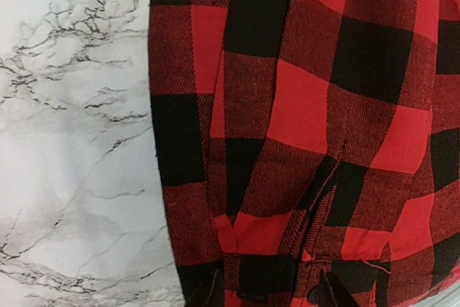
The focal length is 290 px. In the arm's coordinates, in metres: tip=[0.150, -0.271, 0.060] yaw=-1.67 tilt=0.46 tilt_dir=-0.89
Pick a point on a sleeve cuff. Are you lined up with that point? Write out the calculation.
Sleeve cuff: pixel (281, 268)
Going straight down, the gripper lands at: (243, 240)
Error right in the picture ≈ 0.018 m
Error up in the picture ≈ -0.016 m
Picture right, in the arm's axes = (cos(yaw), sin(yaw)) = (cos(-1.67), sin(-1.67)) = (-0.099, -0.995)
Picture up, in the arm's axes = (-sin(yaw), cos(yaw)) = (0.995, -0.099)
Move = error right × picture right + error up × picture up = 0.018 × (-0.099, -0.995) + (-0.016) × (0.995, -0.099) = (-0.018, -0.016) m
New position = tip + move = (0.150, -0.271) + (-0.018, -0.016) = (0.132, -0.287) m
Length of the move = √((-0.018)² + (-0.016)²) = 0.024 m
Lined up (within 0.02 m)? 0.024 ≥ 0.02, so no
